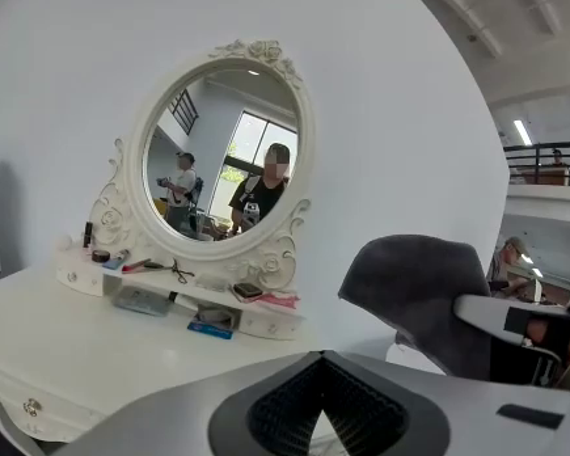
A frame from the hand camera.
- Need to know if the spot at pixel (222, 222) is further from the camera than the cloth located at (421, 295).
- yep
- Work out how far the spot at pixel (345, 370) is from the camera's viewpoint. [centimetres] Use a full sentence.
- The camera sees the spot at pixel (345, 370) at a depth of 7.2 cm.
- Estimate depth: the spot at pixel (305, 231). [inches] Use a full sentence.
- The range from the camera to the spot at pixel (305, 231) is 25.4 in.
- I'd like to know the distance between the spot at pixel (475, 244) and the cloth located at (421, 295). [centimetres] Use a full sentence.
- Measured point to point, the spot at pixel (475, 244) and the cloth located at (421, 295) are 123.9 cm apart.
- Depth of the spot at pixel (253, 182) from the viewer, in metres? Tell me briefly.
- The depth of the spot at pixel (253, 182) is 0.611 m.
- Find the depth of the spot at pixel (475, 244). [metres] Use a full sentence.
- Along the camera's viewing axis, the spot at pixel (475, 244) is 0.859 m out.
